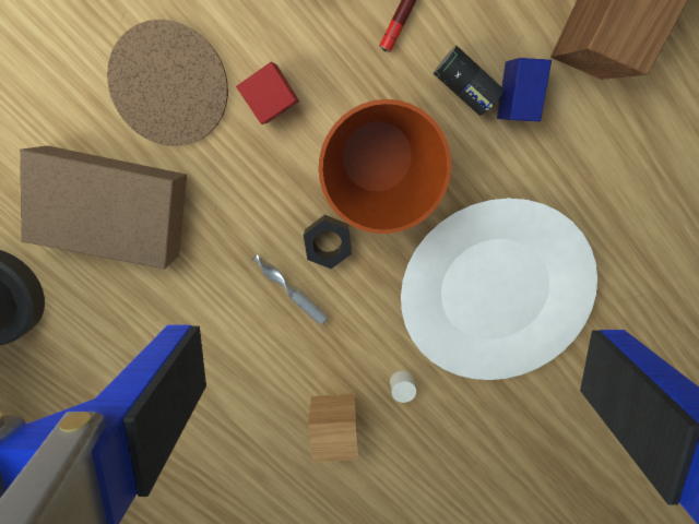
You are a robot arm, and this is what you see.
what is the distance from camera to the plate near column 499, row 288 minus the distance to the block near column 268, row 93
about 8.3 cm
Give the 3D distance separating pixel column 300, row 268 and pixel column 475, row 426.
about 24.8 cm
Could you estimate how much farther the nut near column 322, row 254 is from the camera than the battery near column 469, row 81?
about 5.7 cm
Range to the cup near column 384, row 166?
about 39.0 cm
Which one is closer up, pixel column 384, row 40 or pixel column 300, row 268?
pixel column 384, row 40
Taking depth into account, what's the distance between the cup near column 384, row 166 and the block near column 268, row 93?
about 11.1 cm
Which object has the greater depth, pixel column 172, row 27 or pixel column 687, row 354?
pixel column 687, row 354
